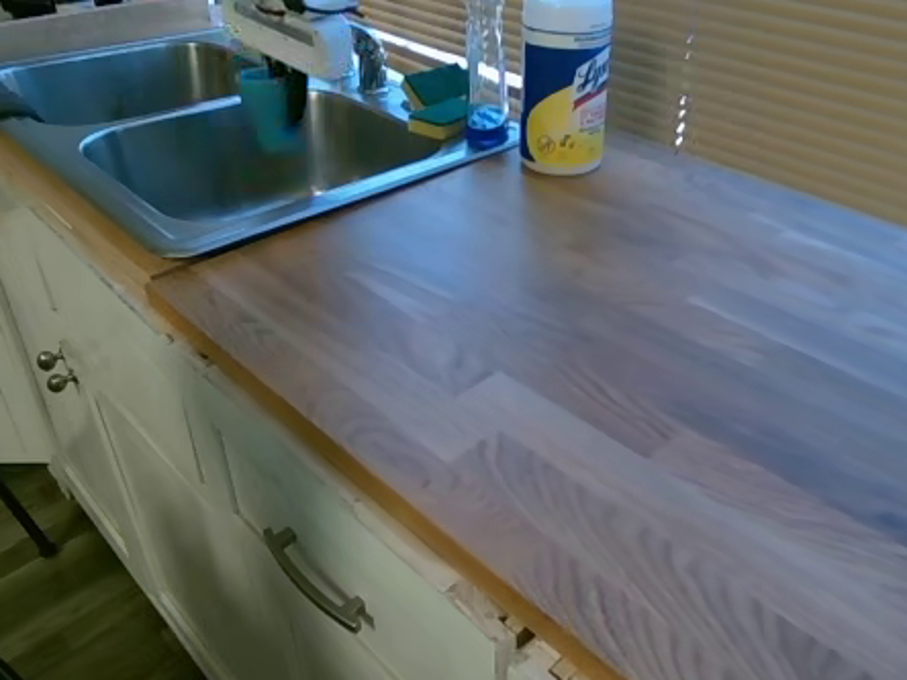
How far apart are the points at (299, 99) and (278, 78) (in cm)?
3.4
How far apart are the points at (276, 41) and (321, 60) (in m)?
0.079
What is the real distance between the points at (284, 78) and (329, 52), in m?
0.118
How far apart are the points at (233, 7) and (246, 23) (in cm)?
2.5
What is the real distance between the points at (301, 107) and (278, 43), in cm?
9.2
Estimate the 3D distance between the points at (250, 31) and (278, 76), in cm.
6.1
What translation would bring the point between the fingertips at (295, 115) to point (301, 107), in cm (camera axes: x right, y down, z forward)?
1.1, -0.8, -1.2
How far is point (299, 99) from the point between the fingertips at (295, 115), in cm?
3.1
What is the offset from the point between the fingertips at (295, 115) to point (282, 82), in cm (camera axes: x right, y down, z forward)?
-0.6, -3.3, -3.7
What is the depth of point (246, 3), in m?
0.968
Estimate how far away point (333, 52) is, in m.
0.911
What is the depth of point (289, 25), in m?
0.933
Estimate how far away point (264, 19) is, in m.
0.956
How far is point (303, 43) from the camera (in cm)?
93.2
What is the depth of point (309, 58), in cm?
93.7
